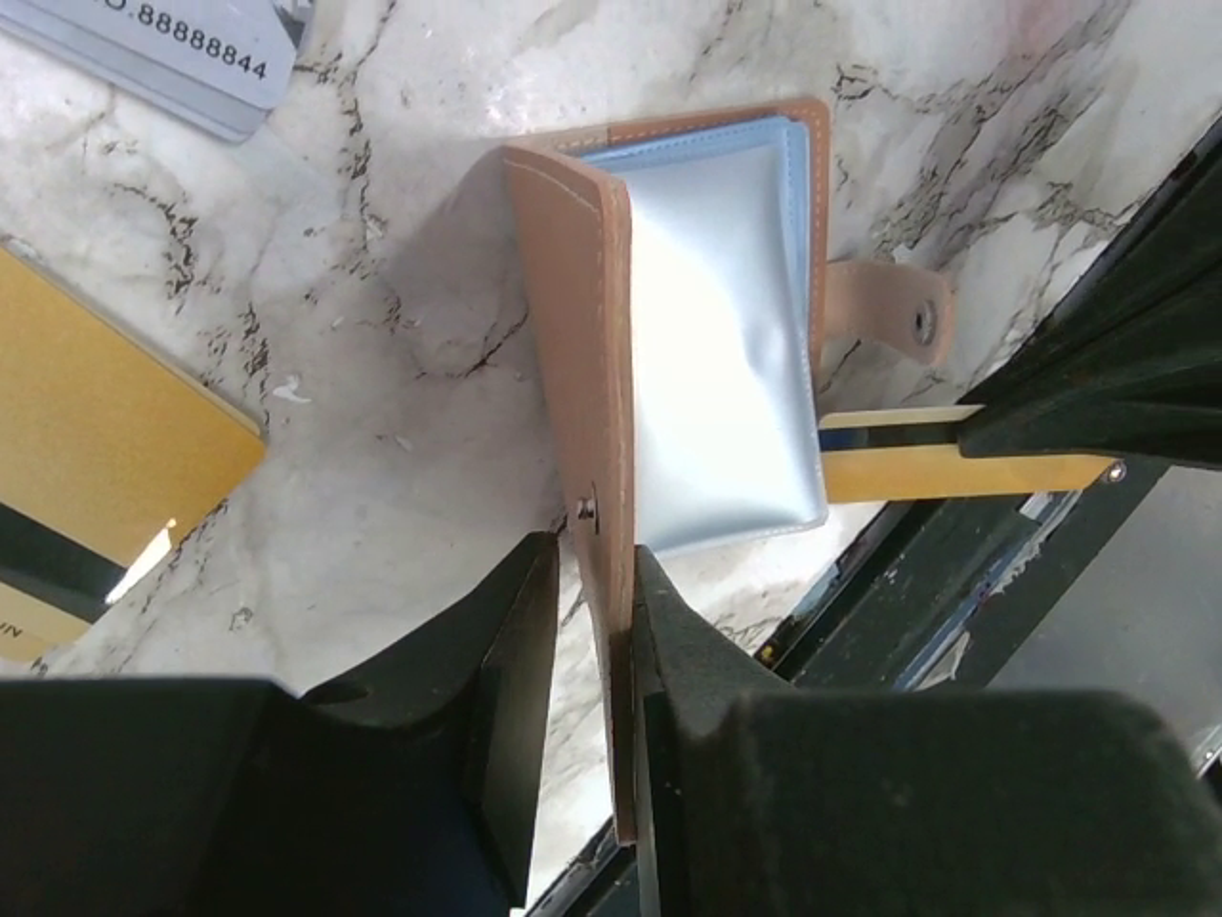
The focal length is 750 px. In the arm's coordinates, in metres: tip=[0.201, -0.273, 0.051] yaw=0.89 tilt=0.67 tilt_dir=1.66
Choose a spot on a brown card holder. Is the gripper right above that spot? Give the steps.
Brown card holder: pixel (575, 214)
Going straight down, the gripper lands at: (511, 488)
Error right in the image ≈ -0.004 m
Error up in the image ≈ 0.067 m
Image right, in the arm's axes = (cos(yaw), sin(yaw)) = (cos(0.89), sin(0.89)) = (0.629, 0.777)
Image up, in the arm's axes = (-sin(yaw), cos(yaw)) = (-0.777, 0.629)
Move = error right * image right + error up * image up = -0.004 * (0.629, 0.777) + 0.067 * (-0.777, 0.629) = (-0.055, 0.039) m
New position = tip + move = (0.201, -0.273) + (-0.055, 0.039) = (0.146, -0.234) m
Distance to move = sqrt((-0.055)^2 + 0.039^2) = 0.067 m
Lined up (within 0.02 m)? 0.067 >= 0.02, so no
